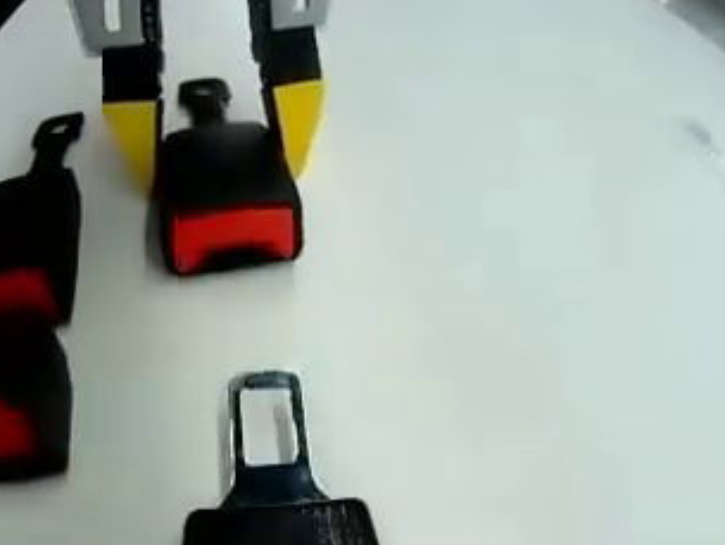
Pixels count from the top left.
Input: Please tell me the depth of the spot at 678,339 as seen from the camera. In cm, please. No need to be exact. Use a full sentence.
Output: From where the picture was taken, the spot at 678,339 is about 22 cm away.
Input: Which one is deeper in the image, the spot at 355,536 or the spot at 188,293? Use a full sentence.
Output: Looking at the spot at 188,293 and the spot at 355,536, the one further back is the spot at 188,293.
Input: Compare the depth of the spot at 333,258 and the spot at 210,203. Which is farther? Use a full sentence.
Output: Comparing how far the spot at 333,258 and the spot at 210,203 are from the camera, the farther is the spot at 333,258.
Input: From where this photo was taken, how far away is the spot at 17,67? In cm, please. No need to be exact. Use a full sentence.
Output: The camera sees the spot at 17,67 at a depth of 30 cm.
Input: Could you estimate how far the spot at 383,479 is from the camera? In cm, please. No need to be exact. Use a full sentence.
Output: From the lens, the spot at 383,479 is about 14 cm away.
